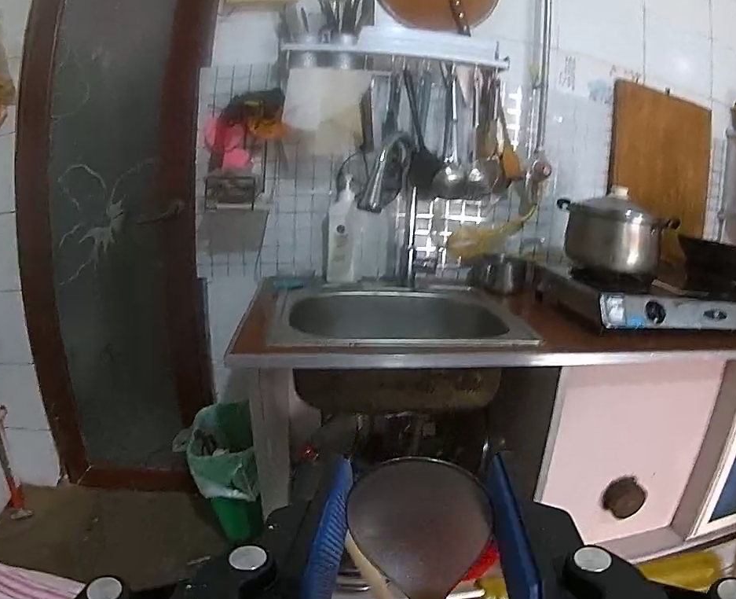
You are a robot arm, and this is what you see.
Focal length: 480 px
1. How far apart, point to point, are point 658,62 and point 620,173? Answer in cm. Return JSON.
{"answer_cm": 45.3}
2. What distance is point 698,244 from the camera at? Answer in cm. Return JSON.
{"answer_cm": 111.3}
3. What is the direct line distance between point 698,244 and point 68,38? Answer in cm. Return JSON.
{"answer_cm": 193.4}
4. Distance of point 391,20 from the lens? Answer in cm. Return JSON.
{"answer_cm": 117.9}
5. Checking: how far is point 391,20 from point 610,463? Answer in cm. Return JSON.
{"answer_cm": 128.5}
